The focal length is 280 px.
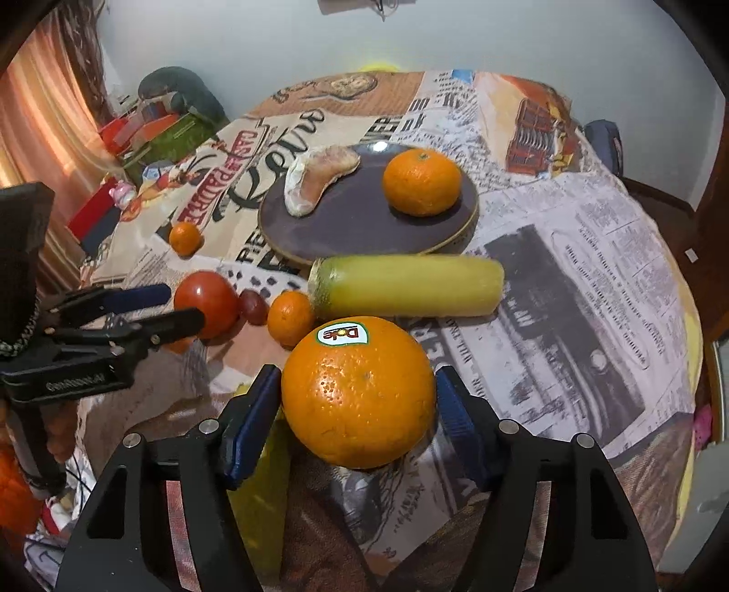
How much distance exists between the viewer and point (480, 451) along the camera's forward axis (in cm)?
6.5

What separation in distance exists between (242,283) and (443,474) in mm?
199

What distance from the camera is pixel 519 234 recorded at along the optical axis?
0.193m

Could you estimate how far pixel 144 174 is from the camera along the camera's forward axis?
54.1cm

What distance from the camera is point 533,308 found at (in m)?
0.160

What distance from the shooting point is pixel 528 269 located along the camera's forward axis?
177 mm

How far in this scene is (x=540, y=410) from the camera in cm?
12.3

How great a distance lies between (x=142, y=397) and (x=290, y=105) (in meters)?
0.530

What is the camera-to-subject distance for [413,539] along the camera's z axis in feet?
0.327

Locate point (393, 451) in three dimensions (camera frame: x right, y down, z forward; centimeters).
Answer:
(1.4, 5.6, 9.4)

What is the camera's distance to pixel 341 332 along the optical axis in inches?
4.27

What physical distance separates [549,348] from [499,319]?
3.9 cm

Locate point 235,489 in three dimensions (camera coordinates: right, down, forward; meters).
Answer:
(-0.032, 0.050, 0.058)

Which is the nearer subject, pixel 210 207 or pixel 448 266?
pixel 448 266

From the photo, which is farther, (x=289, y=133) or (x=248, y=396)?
(x=289, y=133)

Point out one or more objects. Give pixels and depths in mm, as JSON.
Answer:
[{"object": "large stickered orange", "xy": [359, 392], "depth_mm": 91}]

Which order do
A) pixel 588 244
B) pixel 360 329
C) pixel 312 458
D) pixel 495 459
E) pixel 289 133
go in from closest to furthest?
pixel 495 459, pixel 360 329, pixel 312 458, pixel 588 244, pixel 289 133

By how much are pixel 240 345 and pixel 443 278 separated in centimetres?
13.8
